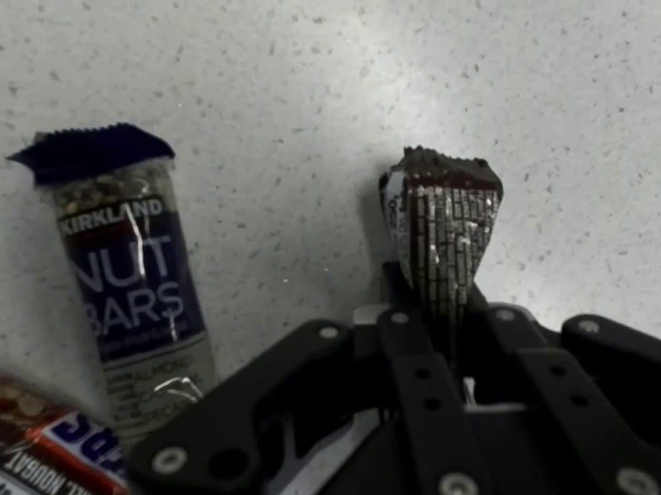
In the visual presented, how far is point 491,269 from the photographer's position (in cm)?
17.7

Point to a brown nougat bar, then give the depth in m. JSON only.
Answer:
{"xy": [5, 434], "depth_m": 0.146}

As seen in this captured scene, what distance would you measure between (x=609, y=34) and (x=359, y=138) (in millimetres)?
94

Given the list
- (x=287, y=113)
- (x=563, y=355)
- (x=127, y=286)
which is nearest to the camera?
(x=563, y=355)

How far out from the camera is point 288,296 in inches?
6.82

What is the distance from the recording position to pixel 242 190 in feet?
0.553

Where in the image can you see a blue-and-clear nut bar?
[135, 289]

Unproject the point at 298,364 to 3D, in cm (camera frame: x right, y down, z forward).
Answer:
(-0.7, 2.5, 10.7)

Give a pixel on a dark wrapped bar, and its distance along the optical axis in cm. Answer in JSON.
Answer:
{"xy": [452, 213], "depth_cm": 13.9}

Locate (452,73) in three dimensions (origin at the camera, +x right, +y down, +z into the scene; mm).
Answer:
(41, -59, 169)

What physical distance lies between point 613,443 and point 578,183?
12.1cm

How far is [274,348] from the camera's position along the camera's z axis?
113 mm

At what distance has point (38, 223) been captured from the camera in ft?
0.542

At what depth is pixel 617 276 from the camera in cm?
18.1

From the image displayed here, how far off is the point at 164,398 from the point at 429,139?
11.8 cm

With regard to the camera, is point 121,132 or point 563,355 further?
point 121,132

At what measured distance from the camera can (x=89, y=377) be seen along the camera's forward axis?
0.563 feet

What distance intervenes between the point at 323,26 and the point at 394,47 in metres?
0.025

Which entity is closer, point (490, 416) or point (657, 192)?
point (490, 416)

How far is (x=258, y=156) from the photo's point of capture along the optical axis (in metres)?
0.168
